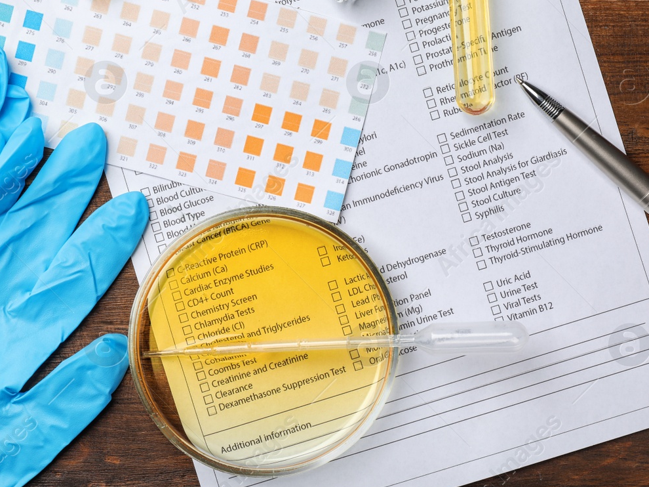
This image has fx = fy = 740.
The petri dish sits 28.9 cm from the camera.
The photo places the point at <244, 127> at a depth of 30.5 cm.
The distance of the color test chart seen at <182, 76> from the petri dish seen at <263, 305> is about 9.9 cm.
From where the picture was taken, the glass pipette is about 29.4 cm away.
